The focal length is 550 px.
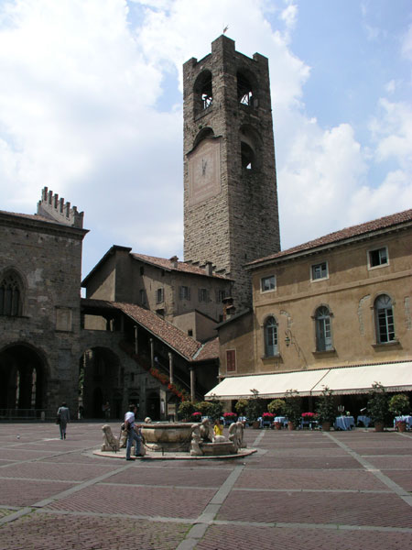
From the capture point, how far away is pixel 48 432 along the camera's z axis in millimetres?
24266

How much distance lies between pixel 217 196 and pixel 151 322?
587 inches

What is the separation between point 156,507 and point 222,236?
130 ft

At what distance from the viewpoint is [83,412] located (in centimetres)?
4209

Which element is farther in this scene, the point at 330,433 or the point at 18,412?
the point at 18,412

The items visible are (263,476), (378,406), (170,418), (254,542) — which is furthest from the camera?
(170,418)

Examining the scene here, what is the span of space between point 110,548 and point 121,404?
1355 inches

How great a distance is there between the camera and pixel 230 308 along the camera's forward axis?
37.5 m

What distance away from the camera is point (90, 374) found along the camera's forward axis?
1690 inches

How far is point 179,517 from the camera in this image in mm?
6887

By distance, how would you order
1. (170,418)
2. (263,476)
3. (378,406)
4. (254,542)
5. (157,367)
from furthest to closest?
(157,367) > (170,418) > (378,406) > (263,476) > (254,542)

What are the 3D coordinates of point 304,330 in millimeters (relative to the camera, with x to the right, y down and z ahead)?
(4943, 2782, 27422)

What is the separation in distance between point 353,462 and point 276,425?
12820mm

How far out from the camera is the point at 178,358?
124 feet

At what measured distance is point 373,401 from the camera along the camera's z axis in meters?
21.6

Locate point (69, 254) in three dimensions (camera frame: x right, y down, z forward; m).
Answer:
(-9.60, -1.45, 38.31)

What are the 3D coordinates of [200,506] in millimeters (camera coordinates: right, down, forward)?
(-82, 3187, 7527)

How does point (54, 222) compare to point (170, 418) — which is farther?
point (54, 222)

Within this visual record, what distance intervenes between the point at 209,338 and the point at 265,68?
31.8 meters

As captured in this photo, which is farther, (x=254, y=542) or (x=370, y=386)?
(x=370, y=386)

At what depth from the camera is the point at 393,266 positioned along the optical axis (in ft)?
80.4

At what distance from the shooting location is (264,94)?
54.6 meters

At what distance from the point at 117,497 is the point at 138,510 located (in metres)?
1.05
